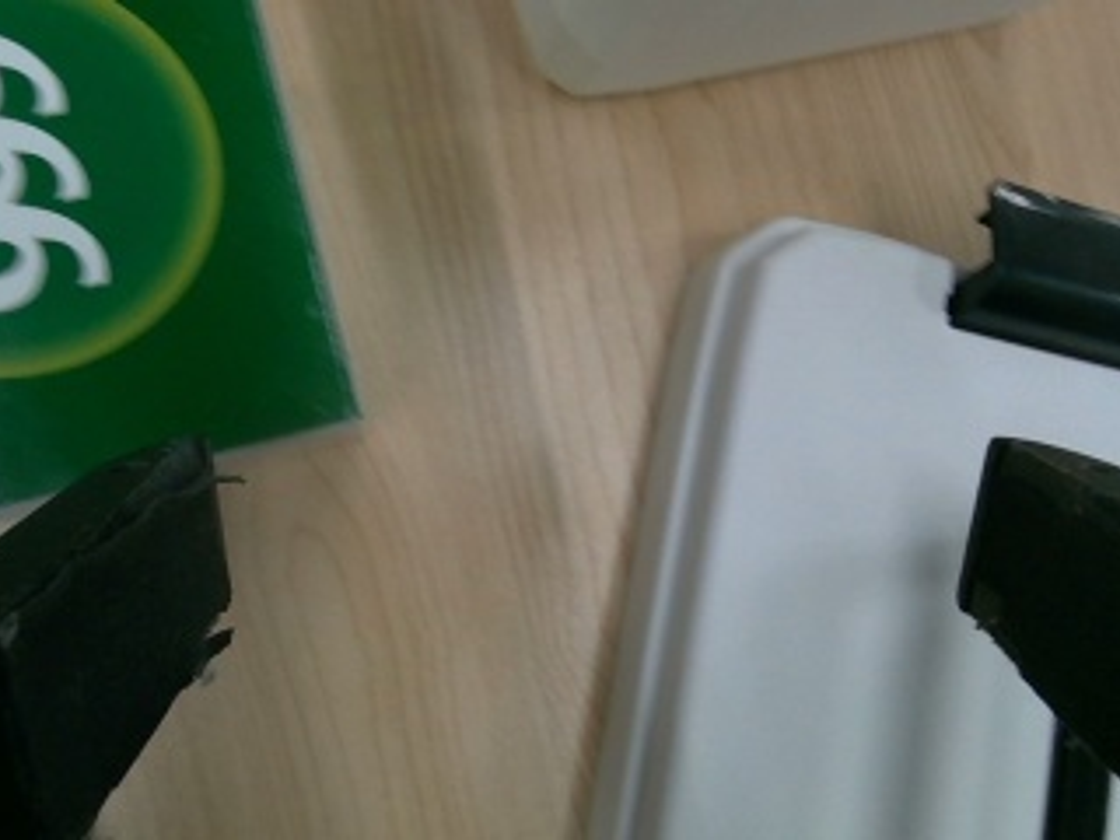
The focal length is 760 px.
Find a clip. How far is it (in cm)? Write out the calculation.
Location: (1083, 278)
Opposite edges: (1072, 354), (1113, 216)
Apparent size = √((1113 - 1072)² + (354 - 216)²) = 144 px
Real size ≈ 3.5 cm
Distance from the camera = focal length × real size / apparent size = 760 × 3.5 / 144 = 18.5 cm
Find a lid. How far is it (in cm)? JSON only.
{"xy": [859, 579], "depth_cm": 17.3}
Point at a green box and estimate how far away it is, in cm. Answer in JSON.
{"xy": [36, 246], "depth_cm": 9.7}
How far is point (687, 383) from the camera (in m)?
0.18
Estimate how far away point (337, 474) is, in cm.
17.7
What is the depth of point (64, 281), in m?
0.10
